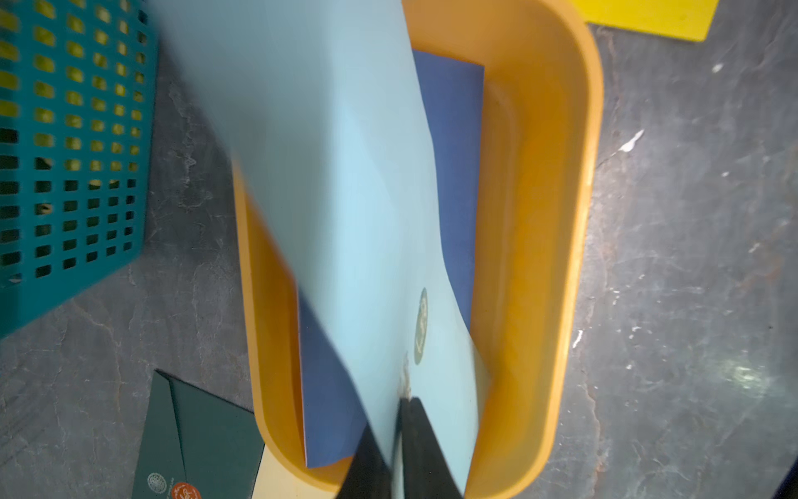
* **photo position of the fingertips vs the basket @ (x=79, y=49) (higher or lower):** lower
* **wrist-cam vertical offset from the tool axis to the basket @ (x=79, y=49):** up 11.0 centimeters
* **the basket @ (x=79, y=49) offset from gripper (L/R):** left 16.1 centimeters
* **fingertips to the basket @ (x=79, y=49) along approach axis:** 10.7 centimeters
